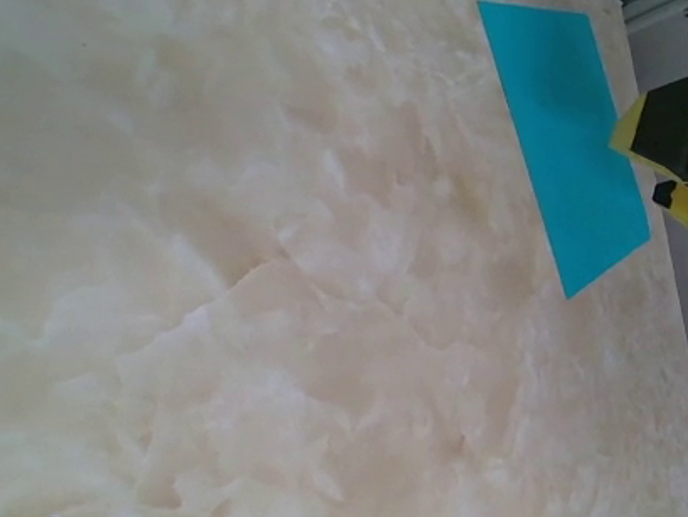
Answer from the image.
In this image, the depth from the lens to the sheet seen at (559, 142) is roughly 46.5 centimeters.
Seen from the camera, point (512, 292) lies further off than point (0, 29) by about 17.5 centimeters.
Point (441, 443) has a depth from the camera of 29.8 centimeters.
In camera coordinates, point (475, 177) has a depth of 37.2 centimeters.
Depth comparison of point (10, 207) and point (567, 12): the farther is point (567, 12).
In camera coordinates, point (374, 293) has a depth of 28.8 centimeters.
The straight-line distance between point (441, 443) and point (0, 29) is 22.9 centimeters.
